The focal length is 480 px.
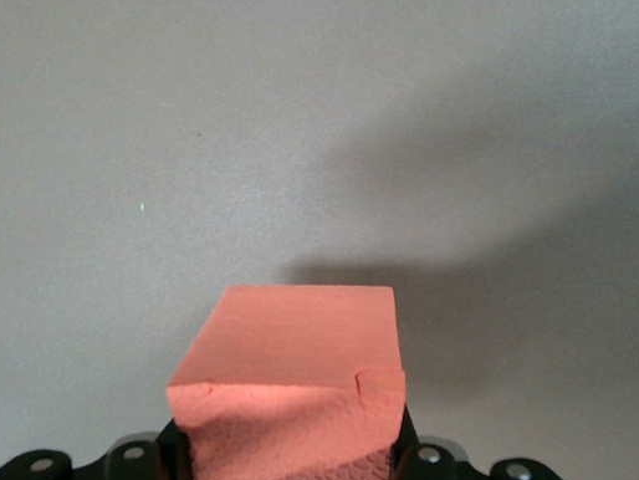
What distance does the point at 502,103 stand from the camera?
194 mm

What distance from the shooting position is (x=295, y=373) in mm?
124

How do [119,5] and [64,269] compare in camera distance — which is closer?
[119,5]

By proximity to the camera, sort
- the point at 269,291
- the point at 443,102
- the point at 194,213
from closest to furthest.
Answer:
the point at 269,291
the point at 443,102
the point at 194,213

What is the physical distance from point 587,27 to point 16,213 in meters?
0.27

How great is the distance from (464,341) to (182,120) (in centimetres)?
15.9

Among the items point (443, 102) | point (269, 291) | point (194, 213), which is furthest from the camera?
point (194, 213)

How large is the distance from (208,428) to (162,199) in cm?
12.6

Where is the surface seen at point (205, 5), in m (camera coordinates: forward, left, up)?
(0.207, 0.049, 0.101)

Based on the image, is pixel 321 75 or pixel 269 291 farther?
pixel 321 75

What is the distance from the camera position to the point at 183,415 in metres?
0.12

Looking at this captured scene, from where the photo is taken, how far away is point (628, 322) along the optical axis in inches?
7.80

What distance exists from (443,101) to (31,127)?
0.19m

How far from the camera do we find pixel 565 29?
18.7 centimetres

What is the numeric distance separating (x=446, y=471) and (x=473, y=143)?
134 mm

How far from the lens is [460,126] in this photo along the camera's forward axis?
198 millimetres

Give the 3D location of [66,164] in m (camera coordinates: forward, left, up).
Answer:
(0.227, 0.119, 0.035)

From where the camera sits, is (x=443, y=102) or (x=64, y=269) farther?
(x=64, y=269)

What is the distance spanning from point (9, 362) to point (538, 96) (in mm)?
280

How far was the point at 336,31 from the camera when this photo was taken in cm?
20.1

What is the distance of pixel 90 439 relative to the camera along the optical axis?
9.66 inches

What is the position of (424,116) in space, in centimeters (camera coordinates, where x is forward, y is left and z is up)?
(20.0, -4.4, 5.1)

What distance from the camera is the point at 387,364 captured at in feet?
0.42
